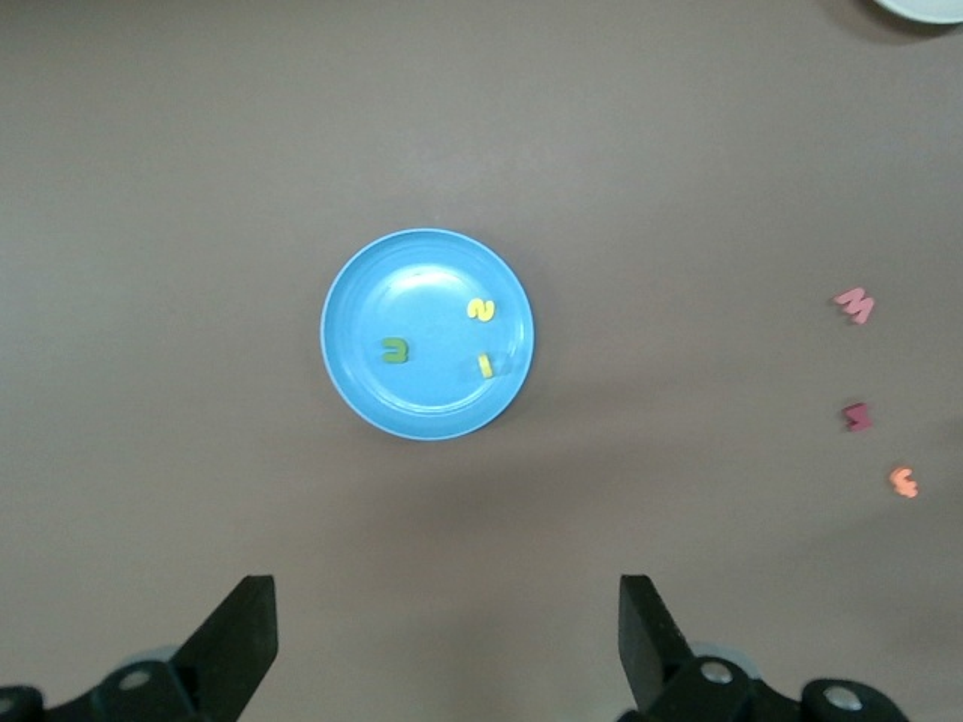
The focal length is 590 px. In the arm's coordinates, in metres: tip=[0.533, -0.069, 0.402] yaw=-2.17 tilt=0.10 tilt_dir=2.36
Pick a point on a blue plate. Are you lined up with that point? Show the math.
Blue plate: pixel (429, 360)
Going straight down, the gripper lands at: (483, 353)
Offset right in the picture: about -0.052 m
Offset up in the picture: about -0.005 m
Picture right, in the arm's axes = (cos(yaw), sin(yaw)) = (cos(-2.17), sin(-2.17)) = (-0.564, -0.826)
Picture up, in the arm's axes = (-sin(yaw), cos(yaw)) = (0.826, -0.564)
Move = offset right * picture right + offset up * picture up = -0.052 * (-0.564, -0.826) + (-0.005) * (0.826, -0.564) = (0.025, 0.046) m
New position = tip + move = (0.533, -0.069) + (0.025, 0.046) = (0.558, -0.023) m
Distance to move = sqrt(0.025^2 + 0.046^2) = 0.052 m
Lined up (within 0.02 m)? 0.052 >= 0.02, so no
